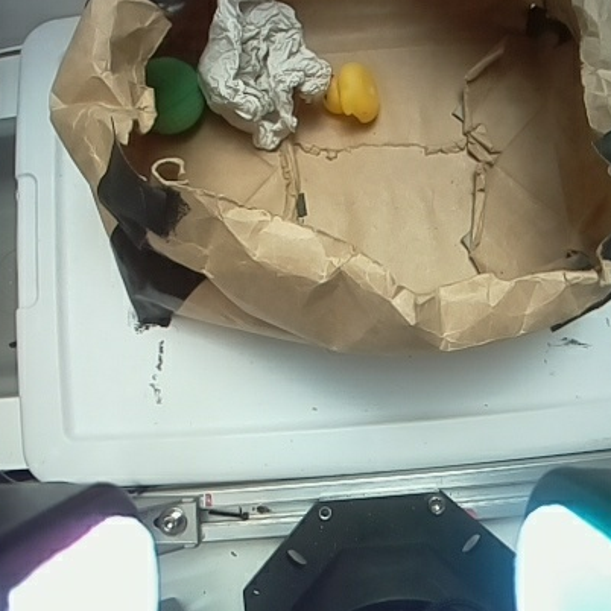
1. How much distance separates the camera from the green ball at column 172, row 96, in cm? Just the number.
28.0
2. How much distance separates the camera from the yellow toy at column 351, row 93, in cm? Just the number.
28.4
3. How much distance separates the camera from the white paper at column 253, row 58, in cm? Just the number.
27.0
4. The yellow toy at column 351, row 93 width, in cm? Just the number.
3.0
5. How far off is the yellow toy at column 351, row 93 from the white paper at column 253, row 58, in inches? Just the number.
2.3
